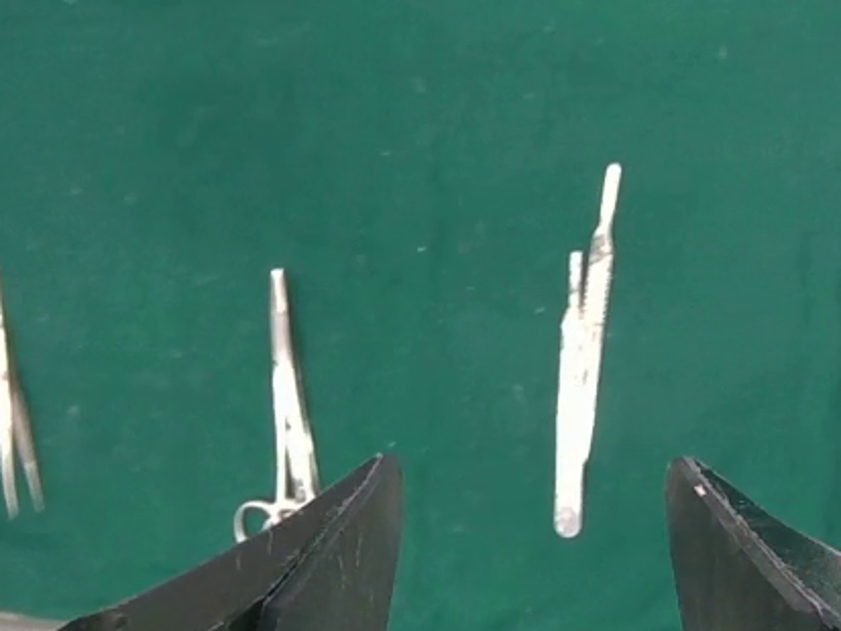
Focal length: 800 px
Compute the depth of the scissors @ (294, 444) in camera coordinates.
A: 71.7 centimeters
B: 20.4 centimeters
C: 10.8 centimeters
D: 38.2 centimeters
=> D: 38.2 centimeters
does the gripper need to shift left to line up with the scissors @ (294, 444)
A: Yes
B: No
=> A: Yes
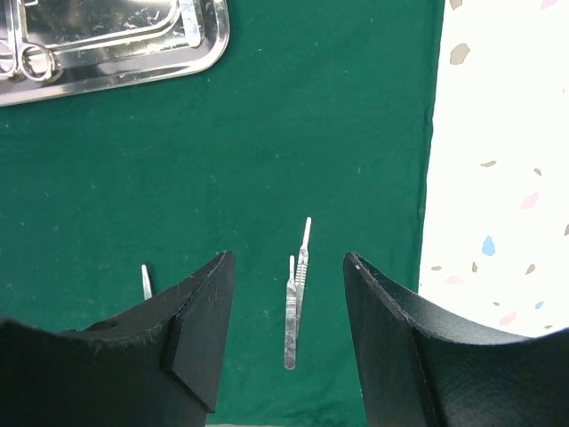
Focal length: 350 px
Compute the depth of the scissors @ (20, 49) in camera coordinates.
A: 27.9 centimeters
B: 57.9 centimeters
=> A: 27.9 centimeters
does the gripper need to shift left to line up with the scissors @ (20, 49)
A: Yes
B: No
=> A: Yes
